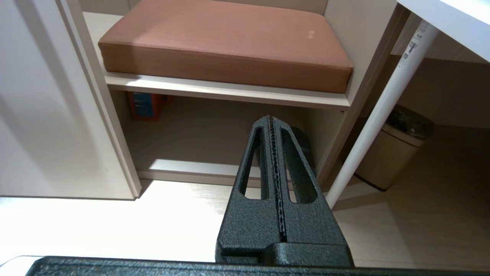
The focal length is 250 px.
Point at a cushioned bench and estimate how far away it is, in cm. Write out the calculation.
Position in the image: (226, 42)
Opposite edges: (107, 31), (345, 53)
Size in the image = √((345 − 107)² + (53 − 31)²) = 239 px
Actual size ≈ 65.2 cm
Distance from the camera = focal length × actual size / size in the image = 250 × 65.2 / 239 = 68.2 cm
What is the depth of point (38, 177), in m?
0.772
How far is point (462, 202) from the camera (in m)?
0.965
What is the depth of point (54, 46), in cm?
50.0
